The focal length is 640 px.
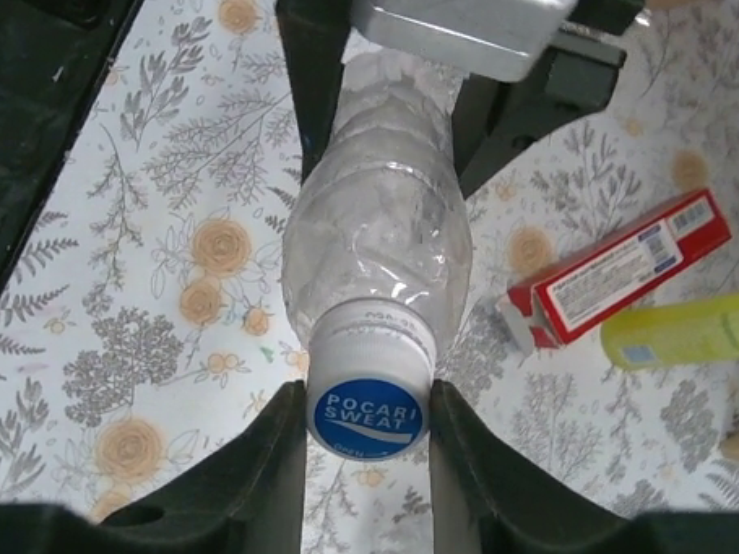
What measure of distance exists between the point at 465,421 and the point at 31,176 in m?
0.403

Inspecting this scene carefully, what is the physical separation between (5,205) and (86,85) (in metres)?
0.099

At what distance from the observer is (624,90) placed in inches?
22.10

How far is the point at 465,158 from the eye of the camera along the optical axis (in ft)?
0.811

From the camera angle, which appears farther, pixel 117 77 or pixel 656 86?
pixel 656 86

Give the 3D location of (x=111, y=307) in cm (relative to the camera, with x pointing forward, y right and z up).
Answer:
(41.7, -16.9, -2.0)

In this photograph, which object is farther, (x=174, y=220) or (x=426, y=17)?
(x=174, y=220)

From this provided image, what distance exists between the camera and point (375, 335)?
142 mm

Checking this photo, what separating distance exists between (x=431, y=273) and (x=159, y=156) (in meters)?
0.325

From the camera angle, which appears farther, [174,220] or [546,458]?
[546,458]

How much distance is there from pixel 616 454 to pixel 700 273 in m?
0.178

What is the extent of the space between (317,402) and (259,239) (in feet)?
1.067

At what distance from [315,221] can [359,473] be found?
0.297 m

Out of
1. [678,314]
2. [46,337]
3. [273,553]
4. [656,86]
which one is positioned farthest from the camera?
[656,86]

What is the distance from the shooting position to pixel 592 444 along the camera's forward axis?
1.609 ft

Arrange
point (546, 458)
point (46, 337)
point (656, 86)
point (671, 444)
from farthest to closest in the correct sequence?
point (656, 86) → point (671, 444) → point (546, 458) → point (46, 337)

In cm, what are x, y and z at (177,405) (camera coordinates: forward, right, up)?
(41.7, -12.6, -8.5)

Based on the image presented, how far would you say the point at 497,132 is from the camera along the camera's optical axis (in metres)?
0.224

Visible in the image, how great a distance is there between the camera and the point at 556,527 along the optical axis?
6.8cm

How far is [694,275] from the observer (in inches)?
21.47

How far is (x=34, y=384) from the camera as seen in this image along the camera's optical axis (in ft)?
1.302

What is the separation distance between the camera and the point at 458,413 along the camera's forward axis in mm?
119

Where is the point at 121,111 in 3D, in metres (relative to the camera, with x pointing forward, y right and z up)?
(0.443, -0.169, 0.113)
